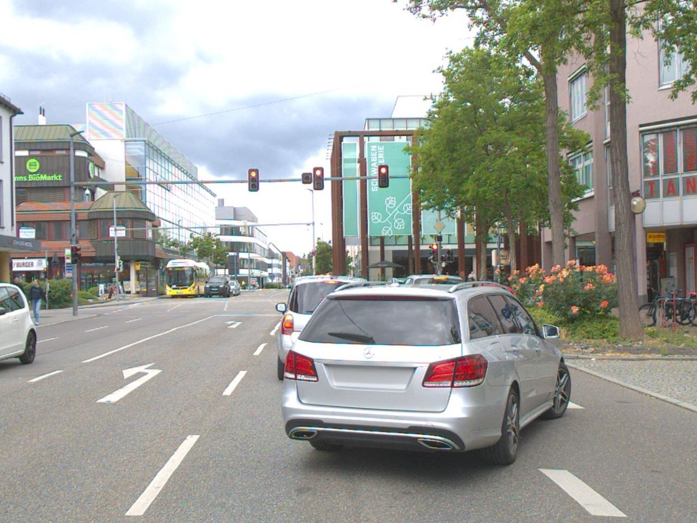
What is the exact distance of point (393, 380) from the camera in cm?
663

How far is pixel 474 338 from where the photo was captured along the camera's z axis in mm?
6698

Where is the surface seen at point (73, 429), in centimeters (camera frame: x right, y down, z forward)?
(-281, 164, 885)

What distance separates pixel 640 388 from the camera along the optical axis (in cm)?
1285

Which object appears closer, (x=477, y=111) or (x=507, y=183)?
(x=507, y=183)

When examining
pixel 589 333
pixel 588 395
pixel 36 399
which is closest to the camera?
pixel 36 399

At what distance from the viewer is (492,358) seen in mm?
6731

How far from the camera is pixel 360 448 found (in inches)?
306

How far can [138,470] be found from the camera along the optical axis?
22.6ft

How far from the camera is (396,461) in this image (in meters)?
7.28

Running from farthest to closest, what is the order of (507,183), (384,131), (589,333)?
(384,131), (507,183), (589,333)

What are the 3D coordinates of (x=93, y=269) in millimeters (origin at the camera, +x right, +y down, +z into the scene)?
(-23293, 726, 79163)

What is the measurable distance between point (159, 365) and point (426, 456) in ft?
29.3

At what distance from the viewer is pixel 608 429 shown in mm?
9185

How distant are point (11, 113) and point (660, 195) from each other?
108 feet

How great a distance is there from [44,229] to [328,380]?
7736 centimetres

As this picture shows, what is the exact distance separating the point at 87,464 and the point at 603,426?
5.34 metres

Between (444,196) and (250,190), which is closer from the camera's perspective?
(444,196)

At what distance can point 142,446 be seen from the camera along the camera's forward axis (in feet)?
26.5

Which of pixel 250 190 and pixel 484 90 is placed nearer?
pixel 484 90

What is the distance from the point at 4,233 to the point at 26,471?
4104 centimetres

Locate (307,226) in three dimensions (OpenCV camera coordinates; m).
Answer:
(-3.37, -2.74, 71.68)

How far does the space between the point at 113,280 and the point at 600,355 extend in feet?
221
